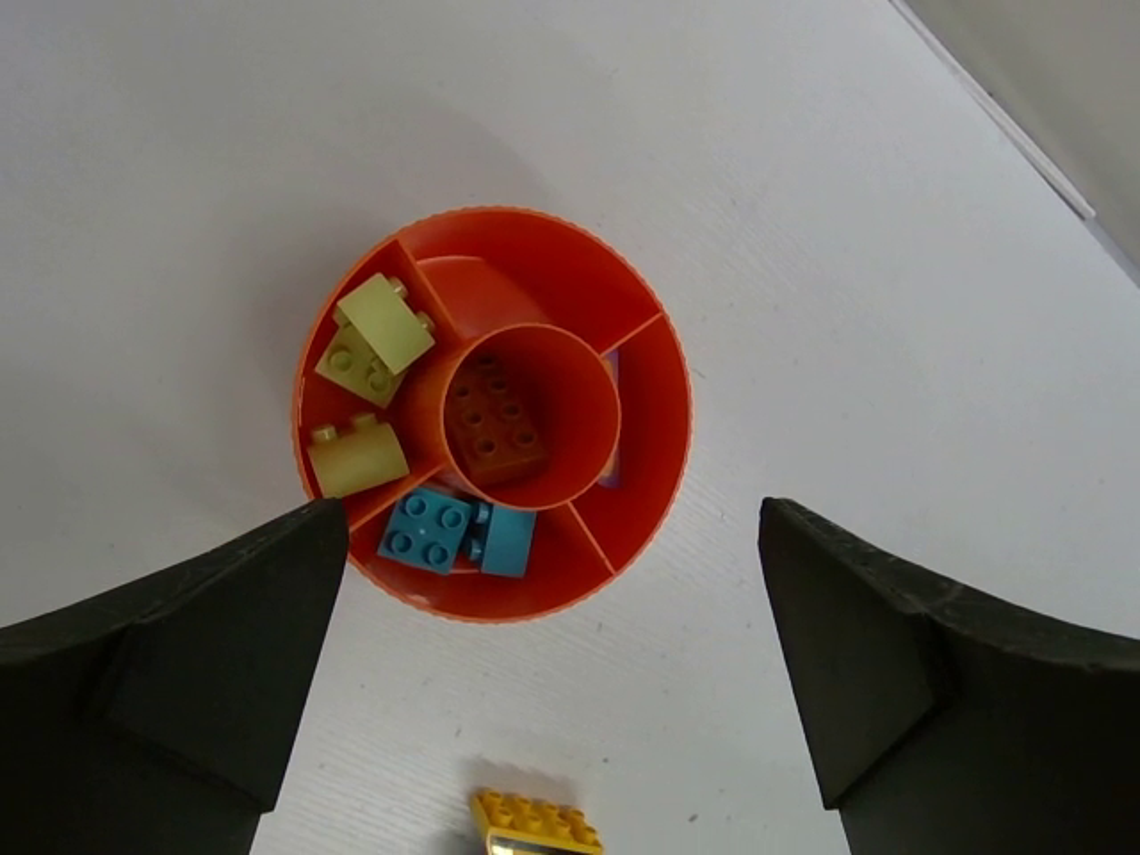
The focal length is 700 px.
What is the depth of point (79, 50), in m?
0.274
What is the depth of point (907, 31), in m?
0.432
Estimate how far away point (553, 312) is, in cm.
31.2
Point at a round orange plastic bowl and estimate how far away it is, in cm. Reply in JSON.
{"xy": [517, 284], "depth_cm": 31.5}
